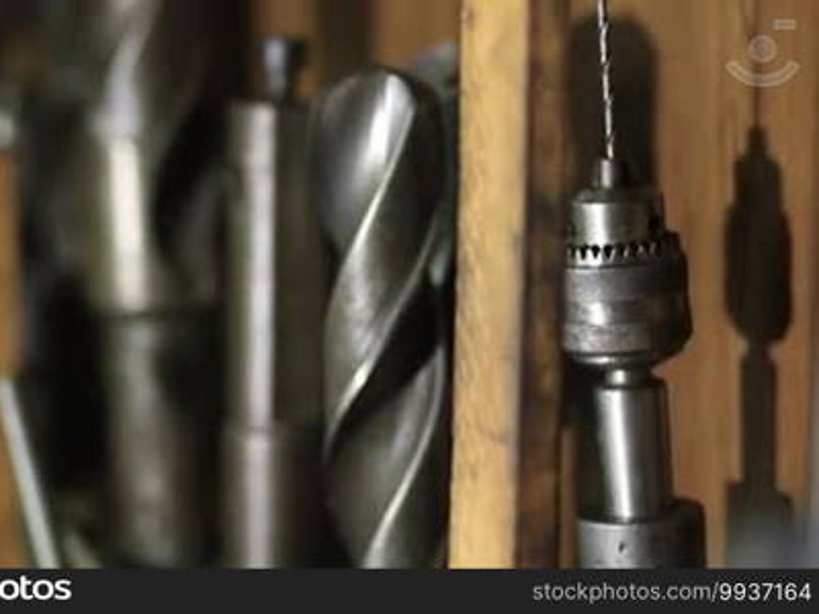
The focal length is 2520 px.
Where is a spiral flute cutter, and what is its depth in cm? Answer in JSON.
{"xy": [383, 316], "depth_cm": 87.7}
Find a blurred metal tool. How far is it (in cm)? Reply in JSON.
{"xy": [275, 328], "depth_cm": 100.3}
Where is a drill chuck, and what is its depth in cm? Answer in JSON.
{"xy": [625, 361], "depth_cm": 80.7}
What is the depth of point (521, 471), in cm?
81.2
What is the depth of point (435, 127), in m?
0.874
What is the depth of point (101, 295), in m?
1.119
